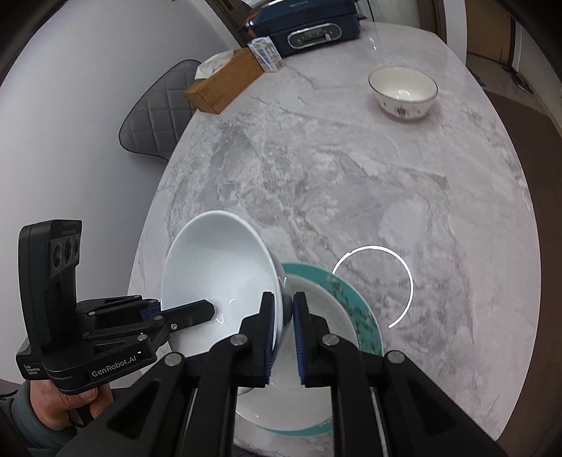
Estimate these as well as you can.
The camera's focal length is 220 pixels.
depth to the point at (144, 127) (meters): 0.66
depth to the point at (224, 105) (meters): 0.48
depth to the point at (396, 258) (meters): 0.23
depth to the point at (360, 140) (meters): 0.29
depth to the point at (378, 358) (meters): 0.07
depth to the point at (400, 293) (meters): 0.21
